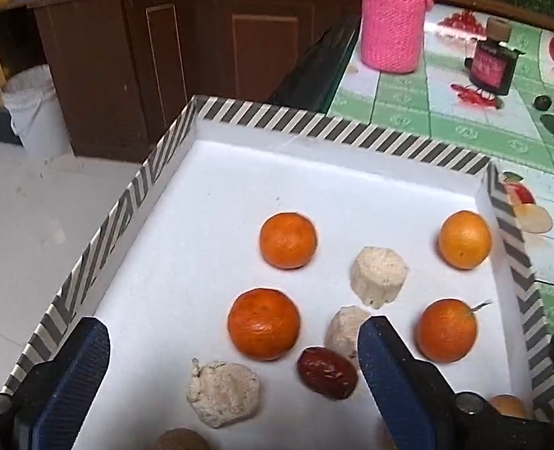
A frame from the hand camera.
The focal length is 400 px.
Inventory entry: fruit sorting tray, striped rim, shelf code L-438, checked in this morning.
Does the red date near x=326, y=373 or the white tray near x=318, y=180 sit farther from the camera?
the white tray
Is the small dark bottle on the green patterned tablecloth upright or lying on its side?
Standing upright
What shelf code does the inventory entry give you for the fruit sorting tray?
The shelf code for the fruit sorting tray is L-438.
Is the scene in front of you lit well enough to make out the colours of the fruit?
Yes, the scene is lit well enough to see the colours of the fruit clearly.
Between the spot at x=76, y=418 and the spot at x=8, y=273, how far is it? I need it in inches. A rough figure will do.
54 inches
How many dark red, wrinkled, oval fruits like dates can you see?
I can see one dark red, wrinkled, oval fruit.
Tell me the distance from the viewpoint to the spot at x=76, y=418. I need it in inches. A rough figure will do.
3 inches
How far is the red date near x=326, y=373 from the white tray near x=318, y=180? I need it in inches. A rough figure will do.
6 inches
